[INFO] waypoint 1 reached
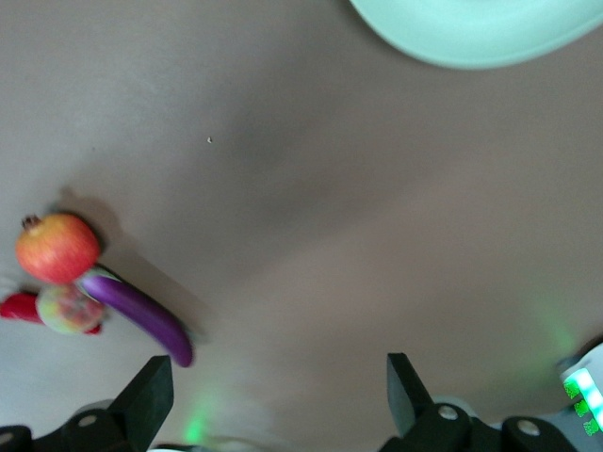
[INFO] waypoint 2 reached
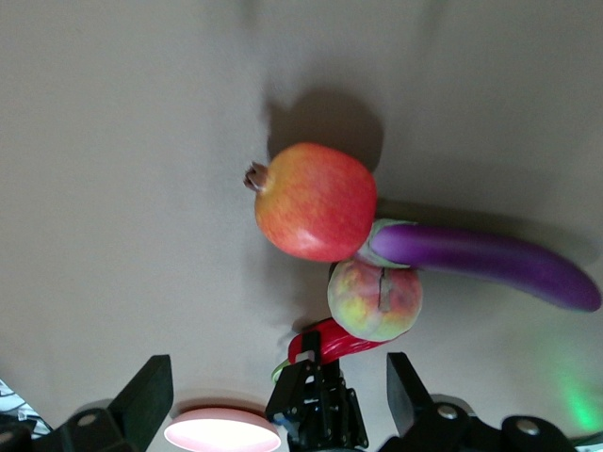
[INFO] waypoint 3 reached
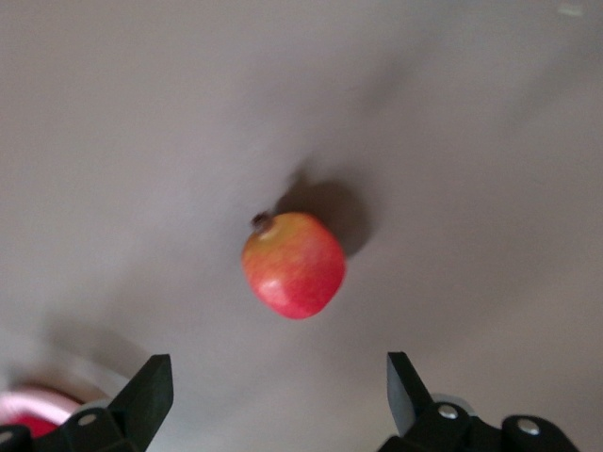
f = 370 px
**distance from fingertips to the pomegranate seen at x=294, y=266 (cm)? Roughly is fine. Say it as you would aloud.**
eight centimetres

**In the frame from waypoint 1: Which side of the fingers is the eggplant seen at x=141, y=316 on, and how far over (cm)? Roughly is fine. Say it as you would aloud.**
left: twenty centimetres

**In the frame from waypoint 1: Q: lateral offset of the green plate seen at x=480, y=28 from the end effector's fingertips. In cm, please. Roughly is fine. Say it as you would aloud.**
right: thirteen centimetres

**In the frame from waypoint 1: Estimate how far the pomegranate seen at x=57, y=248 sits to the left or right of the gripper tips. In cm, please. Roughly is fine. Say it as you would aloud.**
left: twenty-four centimetres

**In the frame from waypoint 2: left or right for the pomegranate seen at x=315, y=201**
right

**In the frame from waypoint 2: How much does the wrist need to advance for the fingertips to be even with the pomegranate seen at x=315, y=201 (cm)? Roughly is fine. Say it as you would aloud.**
four centimetres

